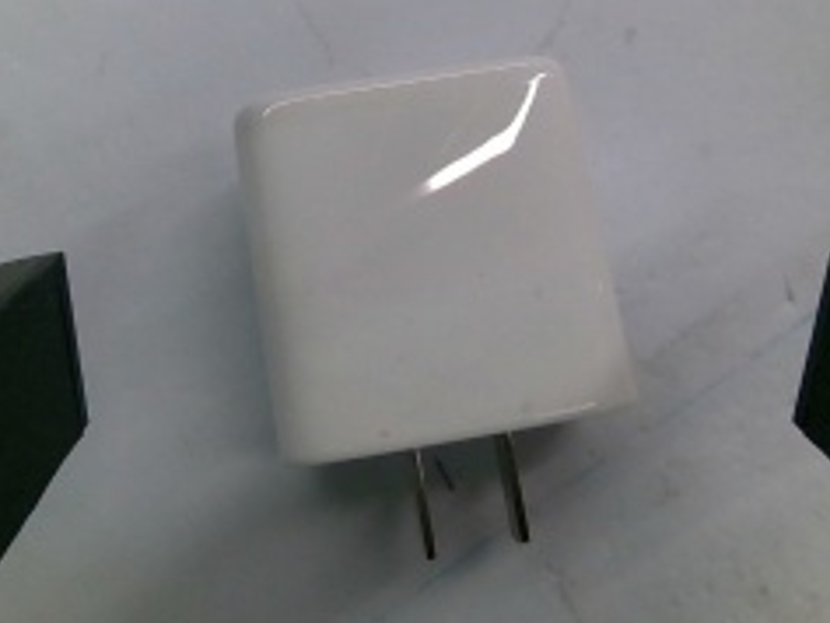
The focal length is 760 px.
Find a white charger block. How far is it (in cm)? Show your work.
Pixel: (429, 264)
Opposite edges: (402, 82), (461, 438)
Span in the image = sqrt((461 - 402)^2 + (438 - 82)^2) = 361 px
Real span: about 4.5 cm
Depth = focal length * real span / span in the image = 760 * 4.5 / 361 = 9.5 cm
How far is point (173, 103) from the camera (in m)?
0.127
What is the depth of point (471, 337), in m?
0.093
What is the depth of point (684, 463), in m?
0.120
